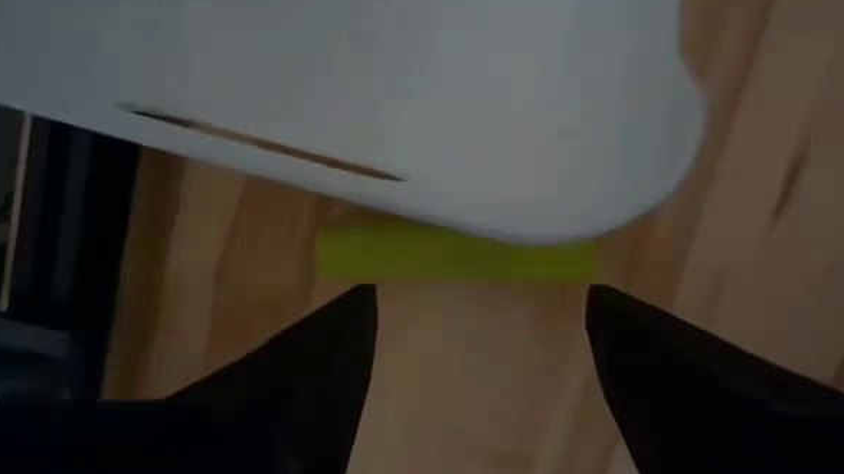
**Question:** What forward distance along the approach axis separates the fingertips from the yellow-green block at (457, 255)?
[1] 0.018 metres
[2] 0.089 metres
[3] 0.052 metres
[4] 0.031 metres
**Answer:** [4]

